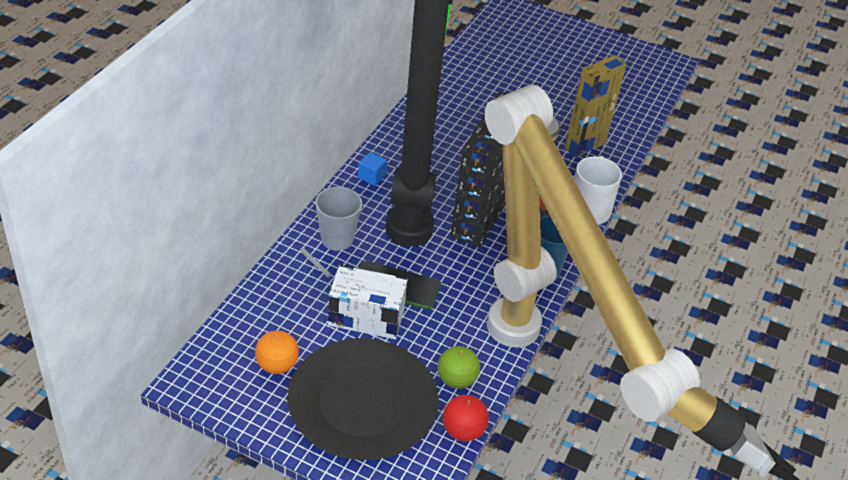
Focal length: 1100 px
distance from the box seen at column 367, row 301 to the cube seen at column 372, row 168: 0.37 metres.
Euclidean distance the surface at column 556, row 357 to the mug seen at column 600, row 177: 0.85 metres.
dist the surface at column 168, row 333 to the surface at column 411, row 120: 0.69 metres.
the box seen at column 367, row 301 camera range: 1.78 metres.
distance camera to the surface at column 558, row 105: 2.32 metres.
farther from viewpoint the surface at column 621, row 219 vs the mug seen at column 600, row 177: The surface at column 621, row 219.
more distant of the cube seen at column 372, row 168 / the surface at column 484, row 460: The surface at column 484, row 460.
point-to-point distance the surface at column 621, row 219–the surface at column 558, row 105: 0.97 metres.
